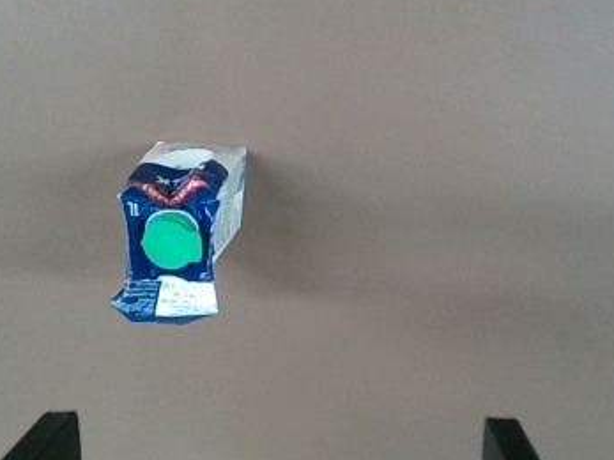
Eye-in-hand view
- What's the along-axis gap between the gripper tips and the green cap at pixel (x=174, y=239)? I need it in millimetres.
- 237 millimetres.
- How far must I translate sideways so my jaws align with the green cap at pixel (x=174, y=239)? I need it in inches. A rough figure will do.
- Left by 3 inches.
